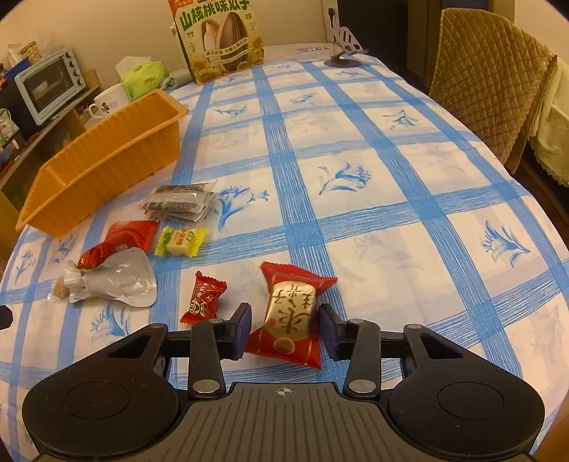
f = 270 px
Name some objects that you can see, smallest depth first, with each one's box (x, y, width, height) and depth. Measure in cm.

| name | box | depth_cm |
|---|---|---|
| red snack packet | [245, 262, 92, 106] | 13.1 |
| red snack packet | [180, 271, 47, 53] | 17.4 |
| clear plastic packet | [50, 247, 107, 60] | 19.5 |
| red snack packet | [77, 221, 82, 49] | 21.5 |
| clear plastic packet | [139, 182, 78, 32] | 23.2 |
| clear plastic packet | [150, 192, 67, 32] | 23.2 |
| orange plastic bin | [16, 90, 172, 147] | 24.9 |
| sunflower seed bag | [168, 0, 96, 85] | 46.1 |
| white mug | [89, 83, 40, 36] | 47.7 |
| green tissue pack | [121, 61, 48, 40] | 55.6 |

